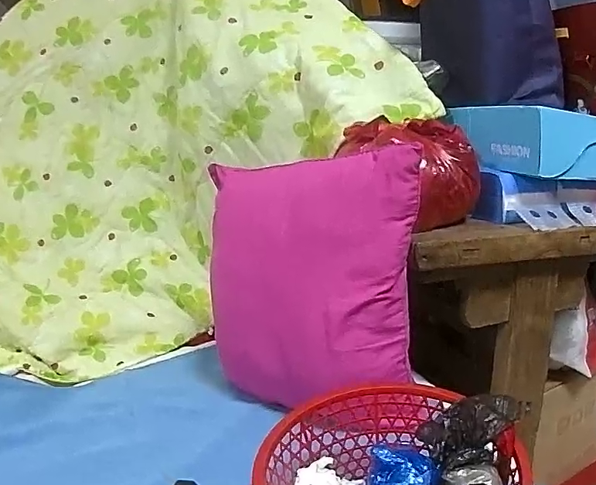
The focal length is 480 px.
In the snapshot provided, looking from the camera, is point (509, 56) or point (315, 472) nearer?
point (315, 472)

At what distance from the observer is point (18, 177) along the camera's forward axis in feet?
3.604

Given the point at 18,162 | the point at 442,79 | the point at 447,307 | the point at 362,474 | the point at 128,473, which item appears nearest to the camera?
the point at 362,474

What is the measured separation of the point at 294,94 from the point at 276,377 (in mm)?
515

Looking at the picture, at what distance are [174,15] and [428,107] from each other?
0.776m

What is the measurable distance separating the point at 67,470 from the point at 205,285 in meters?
0.605

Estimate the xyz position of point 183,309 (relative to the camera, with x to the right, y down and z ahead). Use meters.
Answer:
(-0.276, 0.153, 1.117)

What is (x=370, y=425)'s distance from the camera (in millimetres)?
458

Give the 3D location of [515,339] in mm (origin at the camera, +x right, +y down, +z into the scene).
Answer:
(341, 139, 677)

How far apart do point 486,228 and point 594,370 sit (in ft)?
1.504

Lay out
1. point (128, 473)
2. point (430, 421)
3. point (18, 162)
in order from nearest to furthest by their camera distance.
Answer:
point (430, 421), point (128, 473), point (18, 162)

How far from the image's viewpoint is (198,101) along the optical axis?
987 mm

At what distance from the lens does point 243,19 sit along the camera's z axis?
0.976 metres

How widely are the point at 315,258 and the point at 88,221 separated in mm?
813

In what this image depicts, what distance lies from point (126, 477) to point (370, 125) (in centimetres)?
60.3

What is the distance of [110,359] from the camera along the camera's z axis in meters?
1.012

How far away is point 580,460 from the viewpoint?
889 mm

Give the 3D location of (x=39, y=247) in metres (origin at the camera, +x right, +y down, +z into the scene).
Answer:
(-0.667, -0.021, 1.106)

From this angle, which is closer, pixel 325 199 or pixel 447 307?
pixel 325 199

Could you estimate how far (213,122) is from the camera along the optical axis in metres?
0.972

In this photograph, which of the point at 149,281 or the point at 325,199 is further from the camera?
the point at 149,281

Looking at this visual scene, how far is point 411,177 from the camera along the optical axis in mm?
515

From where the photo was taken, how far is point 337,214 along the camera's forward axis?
0.559m
